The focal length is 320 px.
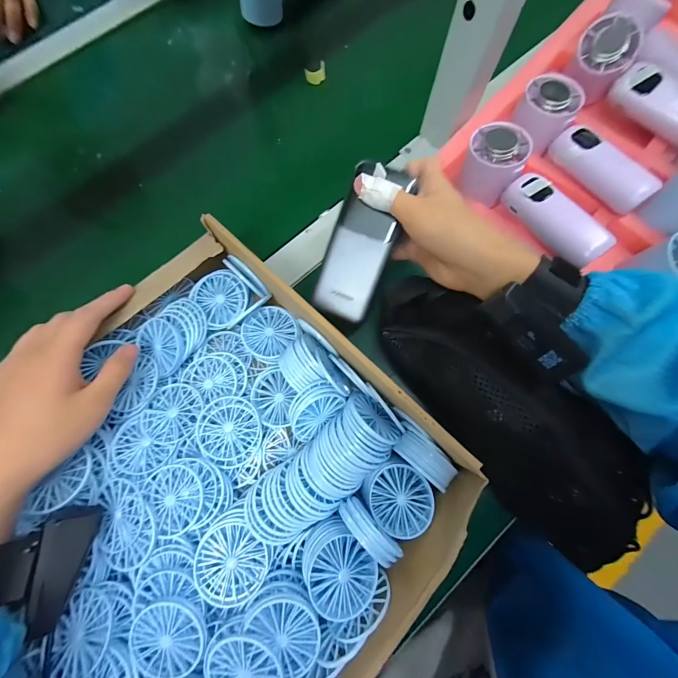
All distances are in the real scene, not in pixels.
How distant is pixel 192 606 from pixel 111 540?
3.20 inches

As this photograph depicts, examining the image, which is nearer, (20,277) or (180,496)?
(180,496)

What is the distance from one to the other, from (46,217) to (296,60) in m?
0.416

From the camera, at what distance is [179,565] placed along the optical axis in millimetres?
228

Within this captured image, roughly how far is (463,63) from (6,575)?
505 mm

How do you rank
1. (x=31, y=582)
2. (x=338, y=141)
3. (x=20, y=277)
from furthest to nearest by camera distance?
1. (x=338, y=141)
2. (x=20, y=277)
3. (x=31, y=582)

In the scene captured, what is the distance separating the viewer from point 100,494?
0.247 metres

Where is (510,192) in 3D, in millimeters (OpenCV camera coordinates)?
(157, -134, 290)

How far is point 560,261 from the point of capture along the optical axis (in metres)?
0.227

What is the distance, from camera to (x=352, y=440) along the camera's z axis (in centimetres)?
26.0

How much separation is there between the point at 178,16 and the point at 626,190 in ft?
2.186

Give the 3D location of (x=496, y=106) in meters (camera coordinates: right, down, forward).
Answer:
(0.171, -0.252, 0.344)

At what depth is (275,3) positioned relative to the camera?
0.411m

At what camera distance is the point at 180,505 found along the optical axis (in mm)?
243

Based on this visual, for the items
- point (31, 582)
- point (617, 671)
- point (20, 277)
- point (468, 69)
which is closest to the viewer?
point (617, 671)

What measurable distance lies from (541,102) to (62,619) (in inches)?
22.46

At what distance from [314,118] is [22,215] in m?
0.440

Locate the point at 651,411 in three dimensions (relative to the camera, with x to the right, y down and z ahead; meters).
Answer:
(0.187, 0.044, 0.190)

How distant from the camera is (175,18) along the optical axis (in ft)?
1.621

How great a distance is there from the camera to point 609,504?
23.7 cm

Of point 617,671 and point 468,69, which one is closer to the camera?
point 617,671

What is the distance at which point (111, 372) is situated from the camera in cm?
23.9

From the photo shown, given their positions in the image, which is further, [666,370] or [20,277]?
[20,277]
